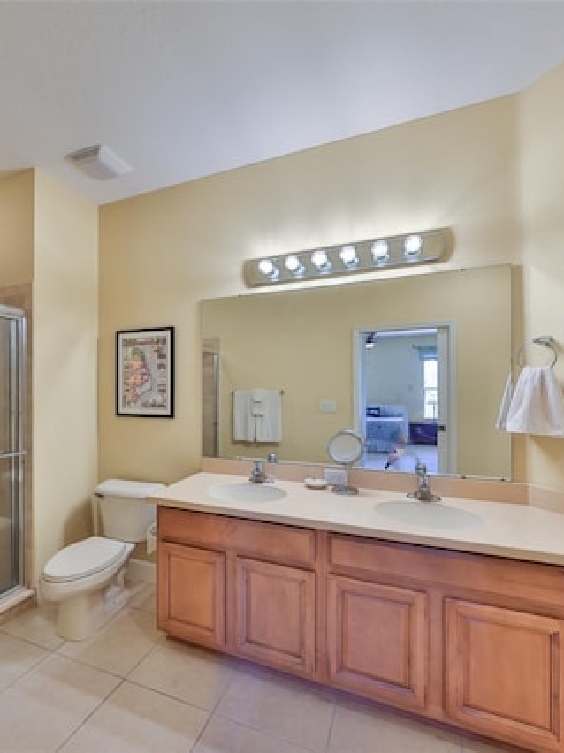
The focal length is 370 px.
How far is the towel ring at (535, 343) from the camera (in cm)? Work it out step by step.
Endpoints: (515, 354), (559, 354)
Actual size ≈ 19.0 cm
Apparent size = 559 - 515 = 44 px
Depth = focal length × actual size / apparent size = 370 × 19.0 / 44 = 159.8 cm
